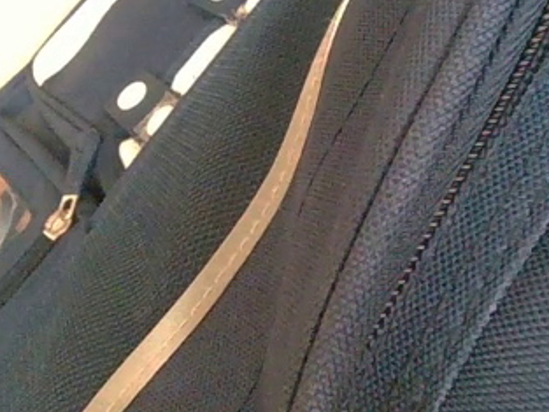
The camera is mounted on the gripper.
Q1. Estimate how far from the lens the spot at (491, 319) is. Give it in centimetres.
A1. 8.5 centimetres.

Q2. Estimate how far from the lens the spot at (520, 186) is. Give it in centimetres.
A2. 8.7 centimetres.

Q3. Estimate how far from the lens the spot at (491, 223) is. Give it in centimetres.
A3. 8.6 centimetres.

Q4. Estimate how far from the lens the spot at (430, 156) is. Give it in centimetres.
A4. 8.4 centimetres.

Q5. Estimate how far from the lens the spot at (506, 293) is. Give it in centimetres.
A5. 8.5 centimetres.

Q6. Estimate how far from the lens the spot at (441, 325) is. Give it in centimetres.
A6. 8.6 centimetres.

